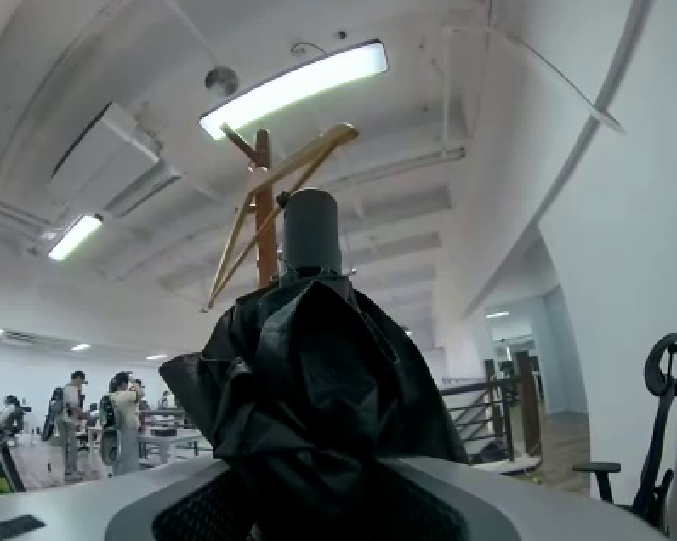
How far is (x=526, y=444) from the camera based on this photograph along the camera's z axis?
1886 millimetres

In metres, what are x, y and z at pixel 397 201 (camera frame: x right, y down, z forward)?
(0.820, -0.977, 3.618)

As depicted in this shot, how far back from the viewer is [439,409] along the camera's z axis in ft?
0.31

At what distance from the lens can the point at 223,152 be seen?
89.70 inches

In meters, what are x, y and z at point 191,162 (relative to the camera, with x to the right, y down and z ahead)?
(-1.392, -1.100, 2.253)

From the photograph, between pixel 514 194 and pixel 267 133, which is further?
pixel 514 194

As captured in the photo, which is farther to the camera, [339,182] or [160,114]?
[339,182]

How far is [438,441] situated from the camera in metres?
0.09

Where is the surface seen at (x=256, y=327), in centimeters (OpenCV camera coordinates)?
(-3.4, 2.3, 9.9)

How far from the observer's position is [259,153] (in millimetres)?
457

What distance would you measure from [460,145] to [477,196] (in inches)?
22.48

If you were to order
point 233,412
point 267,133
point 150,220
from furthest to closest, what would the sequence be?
point 150,220 → point 267,133 → point 233,412

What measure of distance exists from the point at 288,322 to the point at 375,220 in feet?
12.57

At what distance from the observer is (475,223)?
293.7cm

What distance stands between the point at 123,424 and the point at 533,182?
15.003ft

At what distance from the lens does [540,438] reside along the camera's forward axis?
187.1 centimetres

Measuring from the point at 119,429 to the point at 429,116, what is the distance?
4781 mm

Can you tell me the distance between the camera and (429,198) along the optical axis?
361.8 cm

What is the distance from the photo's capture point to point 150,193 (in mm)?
1778

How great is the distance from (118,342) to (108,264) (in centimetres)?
126.7

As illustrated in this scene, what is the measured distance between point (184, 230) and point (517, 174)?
362.5cm

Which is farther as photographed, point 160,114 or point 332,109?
point 332,109

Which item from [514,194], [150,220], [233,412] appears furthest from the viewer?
[150,220]
